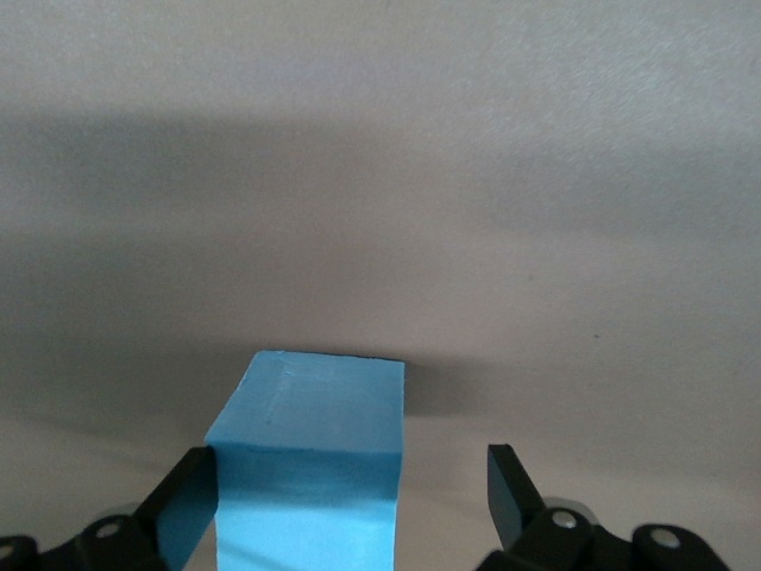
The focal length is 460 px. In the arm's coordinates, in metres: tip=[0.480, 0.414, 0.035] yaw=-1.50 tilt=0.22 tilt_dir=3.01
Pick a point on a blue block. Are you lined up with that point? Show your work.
Blue block: pixel (313, 453)
Going straight down, the gripper lands at: (353, 454)
Error right in the picture ≈ -0.010 m
Error up in the picture ≈ 0.016 m
Picture right, in the arm's axes = (cos(yaw), sin(yaw)) = (cos(-1.50), sin(-1.50)) = (0.071, -0.997)
Picture up, in the arm's axes = (-sin(yaw), cos(yaw)) = (0.997, 0.071)
Move = error right × picture right + error up × picture up = -0.010 × (0.071, -0.997) + 0.016 × (0.997, 0.071) = (0.015, 0.011) m
Goal = tip + move = (0.480, 0.414) + (0.015, 0.011) = (0.495, 0.425) m
Length of the move = √(0.015² + 0.011²) = 0.019 m
Lined up (within 0.02 m)? 0.019 < 0.02, so yes
